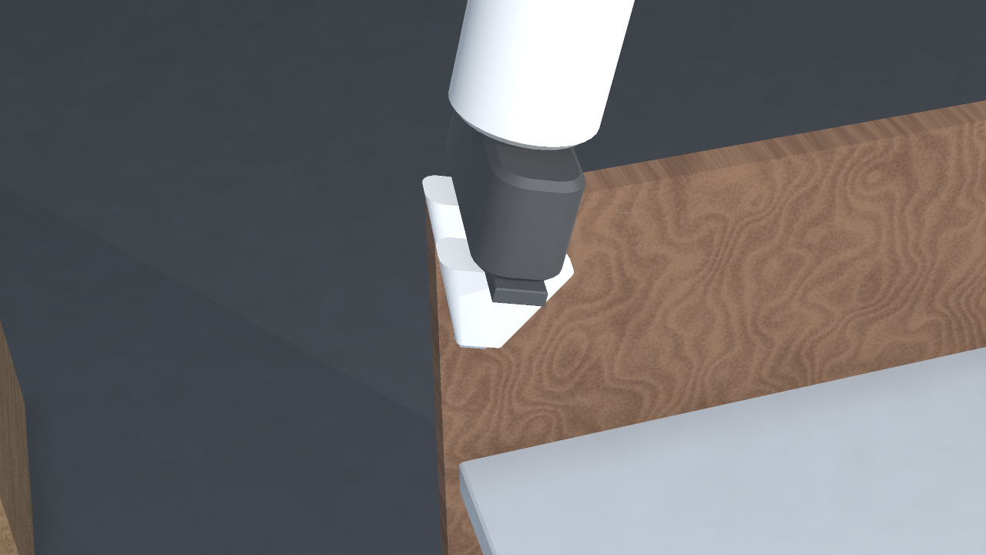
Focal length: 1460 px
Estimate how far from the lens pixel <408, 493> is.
1.977 m

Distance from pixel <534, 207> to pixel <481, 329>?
0.073 m

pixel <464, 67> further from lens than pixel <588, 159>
no

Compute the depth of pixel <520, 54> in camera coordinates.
0.469 m

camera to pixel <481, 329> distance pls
0.534 m

